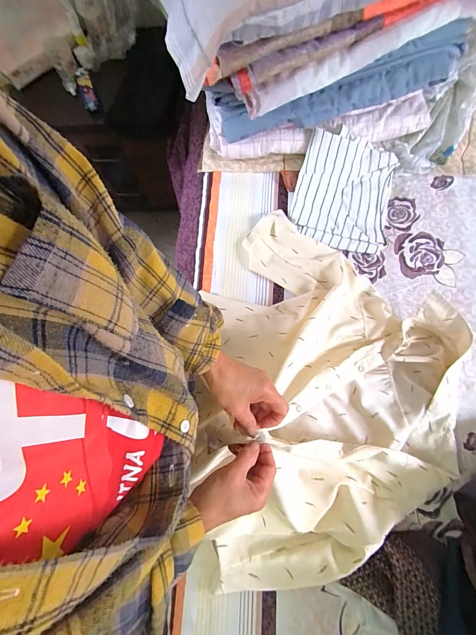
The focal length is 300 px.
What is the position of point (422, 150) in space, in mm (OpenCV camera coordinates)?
(453, -409, 737)

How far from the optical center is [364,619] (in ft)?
1.649

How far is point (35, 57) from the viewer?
3.189 ft

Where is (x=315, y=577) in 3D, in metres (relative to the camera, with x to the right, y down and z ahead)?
(0.127, 0.427, 0.494)

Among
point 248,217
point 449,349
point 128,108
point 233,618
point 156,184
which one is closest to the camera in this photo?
point 233,618

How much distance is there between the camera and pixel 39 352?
0.153 metres

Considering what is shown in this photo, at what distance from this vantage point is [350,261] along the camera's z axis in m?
0.685

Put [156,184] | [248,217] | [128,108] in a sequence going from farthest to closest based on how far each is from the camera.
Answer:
1. [156,184]
2. [128,108]
3. [248,217]

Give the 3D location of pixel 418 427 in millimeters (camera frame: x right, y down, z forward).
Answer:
(341, 209, 569)

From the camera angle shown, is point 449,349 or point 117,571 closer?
point 117,571

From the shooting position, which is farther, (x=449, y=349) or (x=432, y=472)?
(x=449, y=349)

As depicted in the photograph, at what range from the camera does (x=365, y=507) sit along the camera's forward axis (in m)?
0.522

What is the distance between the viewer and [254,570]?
0.520 metres

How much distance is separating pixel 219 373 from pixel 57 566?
229mm

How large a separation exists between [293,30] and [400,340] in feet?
1.930

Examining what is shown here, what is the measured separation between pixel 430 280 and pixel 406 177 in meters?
0.270

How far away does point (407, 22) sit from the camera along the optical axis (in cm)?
55.8

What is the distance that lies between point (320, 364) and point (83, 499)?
45.3 cm

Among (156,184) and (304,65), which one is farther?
(156,184)

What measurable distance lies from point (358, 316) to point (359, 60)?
492mm

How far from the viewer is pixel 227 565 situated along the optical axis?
1.717 feet

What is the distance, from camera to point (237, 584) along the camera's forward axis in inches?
20.46

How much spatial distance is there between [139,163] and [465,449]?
4.127 ft
